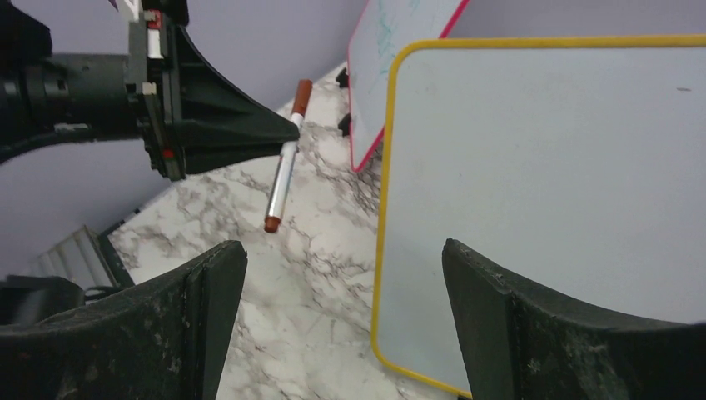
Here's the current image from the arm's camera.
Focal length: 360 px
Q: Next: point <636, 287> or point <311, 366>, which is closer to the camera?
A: point <636, 287>
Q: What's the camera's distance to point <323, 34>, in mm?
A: 769
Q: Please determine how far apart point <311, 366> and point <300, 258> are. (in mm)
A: 138
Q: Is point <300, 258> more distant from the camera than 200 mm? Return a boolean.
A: True
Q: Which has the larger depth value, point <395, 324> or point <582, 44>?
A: point <395, 324>
